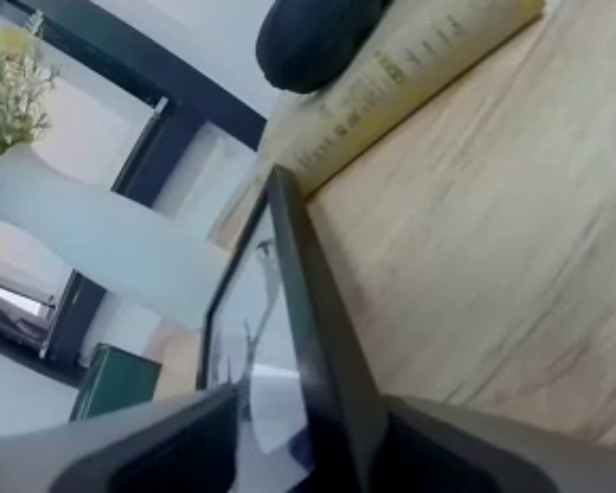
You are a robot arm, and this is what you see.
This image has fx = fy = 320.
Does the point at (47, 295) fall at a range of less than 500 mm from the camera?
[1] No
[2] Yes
1

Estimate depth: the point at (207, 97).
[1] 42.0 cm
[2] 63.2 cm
2

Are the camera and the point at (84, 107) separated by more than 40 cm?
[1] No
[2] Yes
2

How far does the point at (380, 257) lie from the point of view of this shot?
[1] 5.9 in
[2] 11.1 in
1

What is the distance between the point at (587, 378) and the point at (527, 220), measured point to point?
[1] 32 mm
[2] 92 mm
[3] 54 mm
3

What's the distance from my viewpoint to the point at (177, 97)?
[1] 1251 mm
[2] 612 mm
2

